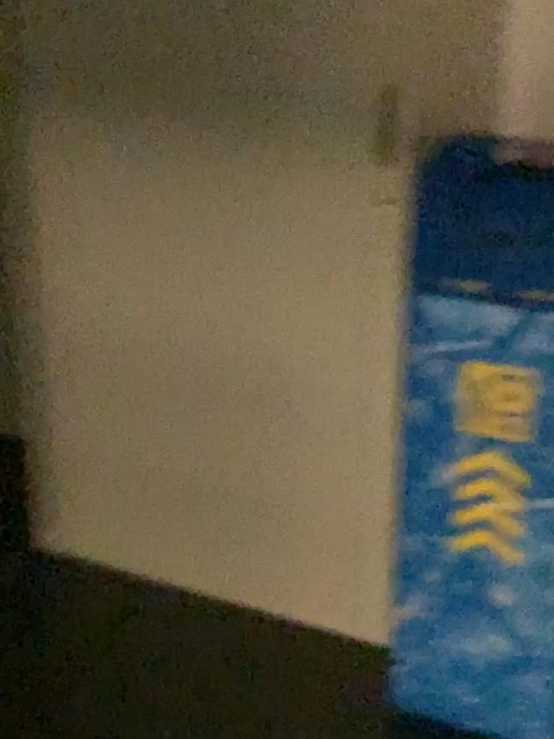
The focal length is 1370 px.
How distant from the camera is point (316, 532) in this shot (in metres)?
2.93

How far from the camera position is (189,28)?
2.78 meters

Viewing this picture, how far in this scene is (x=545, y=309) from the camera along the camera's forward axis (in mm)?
2296

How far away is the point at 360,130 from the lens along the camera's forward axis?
8.70 feet

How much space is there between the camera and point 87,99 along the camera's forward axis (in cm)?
296

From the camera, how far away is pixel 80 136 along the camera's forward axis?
2.99 metres

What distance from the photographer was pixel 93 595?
3.11 m

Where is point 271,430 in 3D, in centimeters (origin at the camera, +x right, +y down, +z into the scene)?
(-1, 13, 293)

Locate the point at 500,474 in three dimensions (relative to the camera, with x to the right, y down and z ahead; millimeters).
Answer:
(394, 185, 2402)

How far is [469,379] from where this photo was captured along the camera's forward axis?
2.39 m

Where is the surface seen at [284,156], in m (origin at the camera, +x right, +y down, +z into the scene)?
(0.02, -0.41, 2.75)

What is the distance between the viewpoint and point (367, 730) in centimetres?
260
